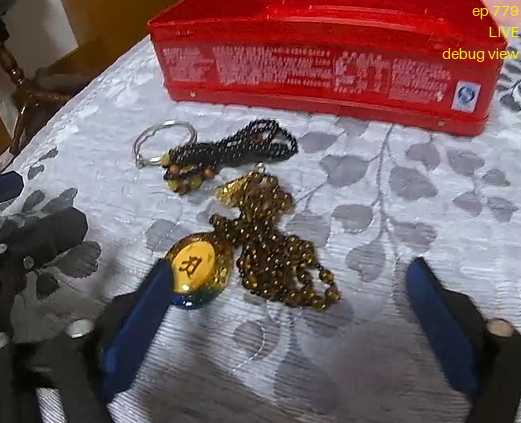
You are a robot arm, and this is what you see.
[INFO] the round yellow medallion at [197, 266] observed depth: 15 cm.
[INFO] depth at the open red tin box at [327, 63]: 18 cm.
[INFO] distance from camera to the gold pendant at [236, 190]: 17 cm.
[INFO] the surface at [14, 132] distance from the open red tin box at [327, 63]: 163 cm.
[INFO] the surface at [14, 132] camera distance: 120 cm.
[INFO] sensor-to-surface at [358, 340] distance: 12 cm.
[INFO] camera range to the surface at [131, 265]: 16 cm.
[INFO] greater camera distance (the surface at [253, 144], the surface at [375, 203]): The surface at [253, 144].
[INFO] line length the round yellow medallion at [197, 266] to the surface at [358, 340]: 8 cm.
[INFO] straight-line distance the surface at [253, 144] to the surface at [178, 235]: 7 cm.
